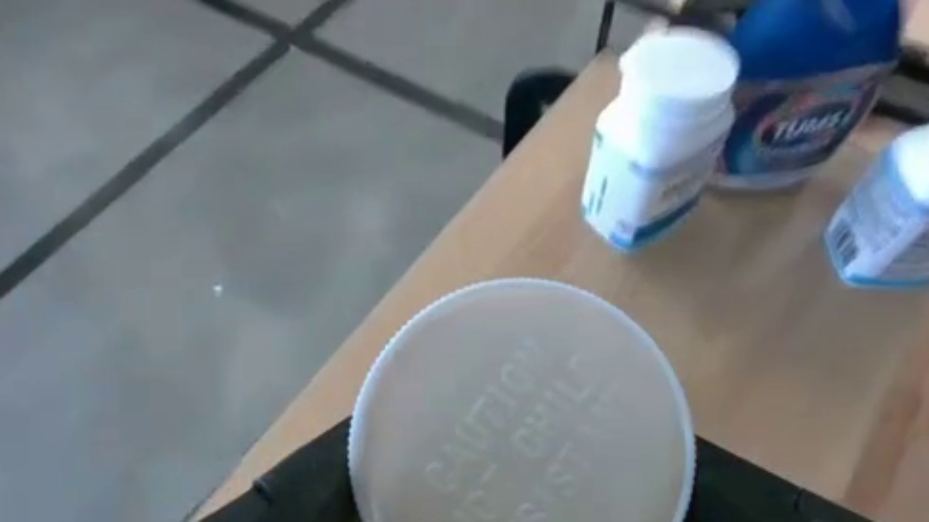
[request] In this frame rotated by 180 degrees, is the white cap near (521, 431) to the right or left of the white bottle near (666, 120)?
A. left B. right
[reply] B.
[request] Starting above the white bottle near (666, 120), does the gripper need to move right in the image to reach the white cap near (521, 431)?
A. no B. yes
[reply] A.
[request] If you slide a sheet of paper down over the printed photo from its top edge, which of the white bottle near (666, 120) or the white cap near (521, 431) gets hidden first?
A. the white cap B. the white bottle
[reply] B.
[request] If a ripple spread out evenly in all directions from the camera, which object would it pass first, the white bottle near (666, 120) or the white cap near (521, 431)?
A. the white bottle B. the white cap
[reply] B.
